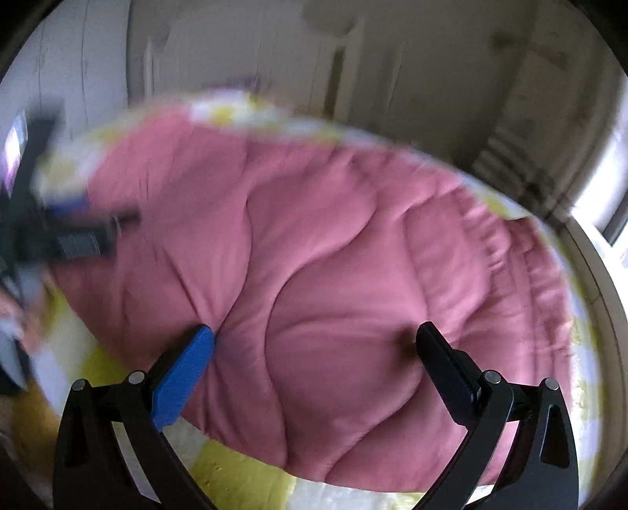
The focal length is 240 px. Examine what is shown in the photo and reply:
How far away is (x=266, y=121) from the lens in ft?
1.38

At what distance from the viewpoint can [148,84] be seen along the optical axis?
46.41 inches

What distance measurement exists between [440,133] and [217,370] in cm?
126.2

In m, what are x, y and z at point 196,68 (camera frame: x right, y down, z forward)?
(-0.763, -1.228, 1.038)

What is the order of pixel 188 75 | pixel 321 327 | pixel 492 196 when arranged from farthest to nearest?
1. pixel 188 75
2. pixel 492 196
3. pixel 321 327

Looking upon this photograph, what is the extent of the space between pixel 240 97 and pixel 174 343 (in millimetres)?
578

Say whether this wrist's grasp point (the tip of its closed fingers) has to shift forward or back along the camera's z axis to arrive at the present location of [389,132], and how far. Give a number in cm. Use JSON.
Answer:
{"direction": "forward", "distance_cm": 88.1}

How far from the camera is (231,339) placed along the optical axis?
0.10 m

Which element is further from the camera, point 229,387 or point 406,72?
point 406,72

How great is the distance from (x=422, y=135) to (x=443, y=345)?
1.21 meters

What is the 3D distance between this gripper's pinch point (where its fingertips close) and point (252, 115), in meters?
0.49

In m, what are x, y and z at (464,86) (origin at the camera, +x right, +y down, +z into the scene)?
(0.687, -0.798, 0.736)

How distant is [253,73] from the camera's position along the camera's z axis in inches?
39.41

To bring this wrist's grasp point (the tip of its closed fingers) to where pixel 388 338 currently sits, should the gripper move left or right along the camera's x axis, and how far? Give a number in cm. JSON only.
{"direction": "right", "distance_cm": 3.4}

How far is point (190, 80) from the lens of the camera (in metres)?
1.11

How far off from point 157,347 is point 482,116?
132.9cm

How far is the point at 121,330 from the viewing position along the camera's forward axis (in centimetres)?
9.0

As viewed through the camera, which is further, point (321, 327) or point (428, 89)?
point (428, 89)

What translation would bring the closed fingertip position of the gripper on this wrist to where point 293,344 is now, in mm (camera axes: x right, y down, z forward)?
(-10, 1, -28)

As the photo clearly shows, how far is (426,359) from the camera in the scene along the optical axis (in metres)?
0.09

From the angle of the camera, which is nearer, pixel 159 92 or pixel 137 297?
pixel 137 297

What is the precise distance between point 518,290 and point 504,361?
70 mm

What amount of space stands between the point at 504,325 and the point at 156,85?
2.20 m

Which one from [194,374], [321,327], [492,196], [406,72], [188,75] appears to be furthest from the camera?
[188,75]

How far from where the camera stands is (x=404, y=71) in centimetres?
80.3

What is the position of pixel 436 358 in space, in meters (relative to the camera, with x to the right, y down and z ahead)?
(0.050, 0.041, 0.085)

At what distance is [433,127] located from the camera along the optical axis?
3.084 ft
